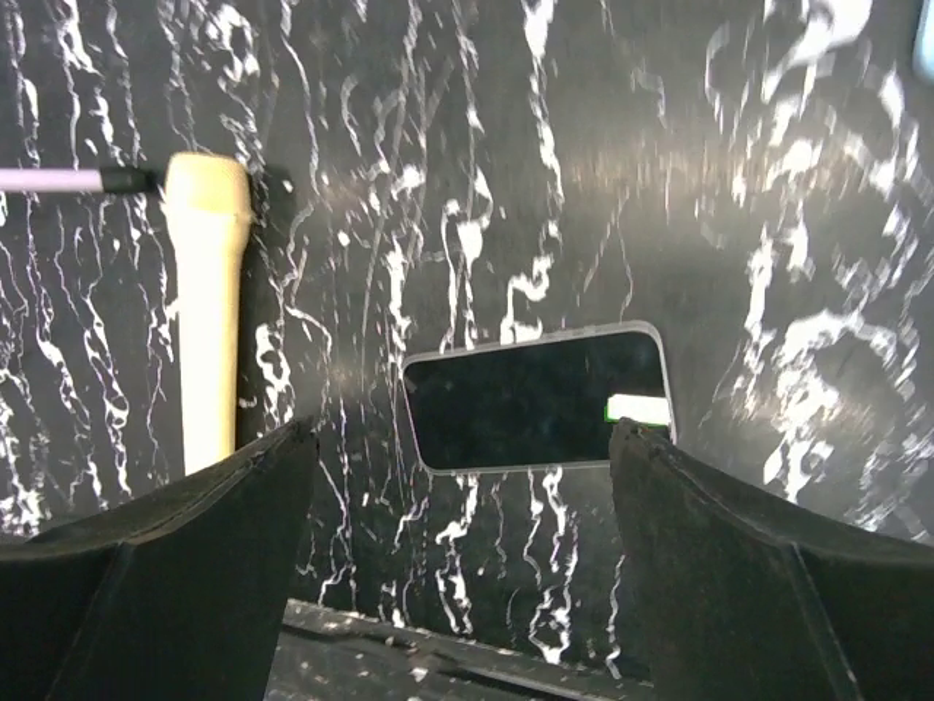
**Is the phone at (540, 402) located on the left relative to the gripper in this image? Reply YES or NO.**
NO

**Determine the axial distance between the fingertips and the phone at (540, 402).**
That'd be 0.101 metres.

